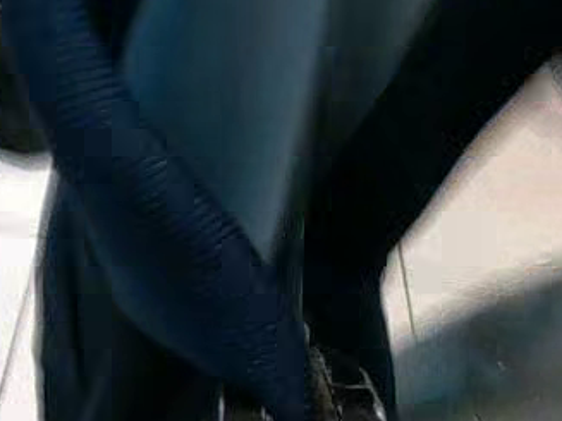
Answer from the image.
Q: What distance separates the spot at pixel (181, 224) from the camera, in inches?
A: Depth: 3.0 in.
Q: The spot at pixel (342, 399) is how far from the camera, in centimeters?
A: That's 8.2 cm.
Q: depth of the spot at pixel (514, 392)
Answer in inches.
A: I'd say 13.1 in.
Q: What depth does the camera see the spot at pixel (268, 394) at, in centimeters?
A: It's roughly 8.0 cm from the lens.
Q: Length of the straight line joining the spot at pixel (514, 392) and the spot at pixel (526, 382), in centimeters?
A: ~0.8 cm
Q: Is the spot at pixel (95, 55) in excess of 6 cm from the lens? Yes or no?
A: Yes.
